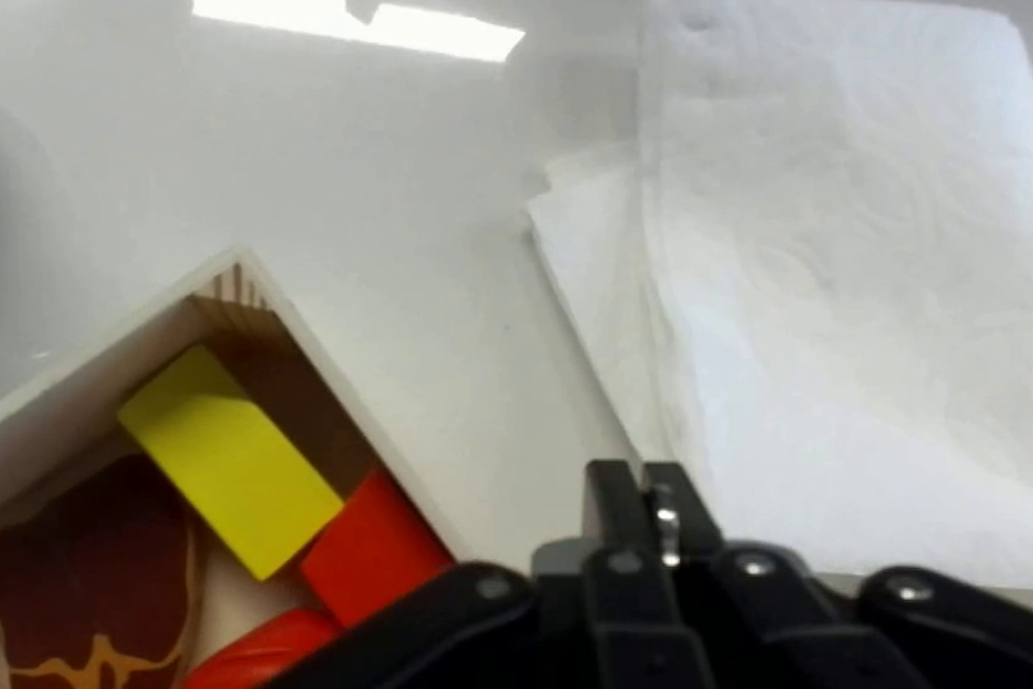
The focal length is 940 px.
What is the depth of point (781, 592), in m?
0.120
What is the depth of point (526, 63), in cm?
29.6
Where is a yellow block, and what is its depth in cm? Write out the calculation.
Pixel: (254, 488)
Endpoints: (156, 376), (304, 545)
Size in pixels = √((304 - 156)² + (545 - 376)²) = 225 px
Real size ≈ 6.0 cm
Distance = focal length × real size / size in pixels = 940 × 6.0 / 225 = 25.1 cm
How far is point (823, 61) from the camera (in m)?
0.278
